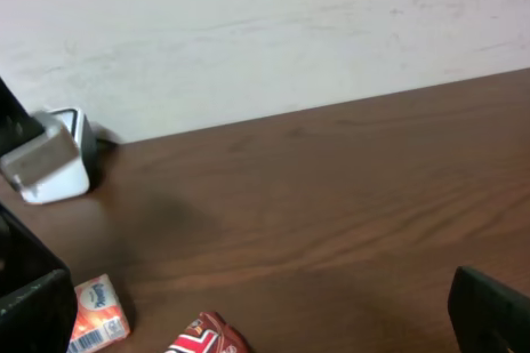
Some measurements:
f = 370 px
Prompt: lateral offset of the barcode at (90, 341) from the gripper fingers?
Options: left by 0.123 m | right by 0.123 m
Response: left by 0.123 m

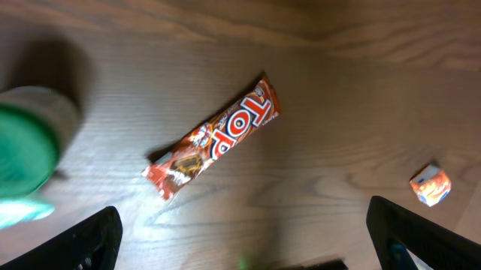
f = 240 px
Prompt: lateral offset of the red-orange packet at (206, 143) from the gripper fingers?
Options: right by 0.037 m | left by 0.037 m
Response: left by 0.037 m

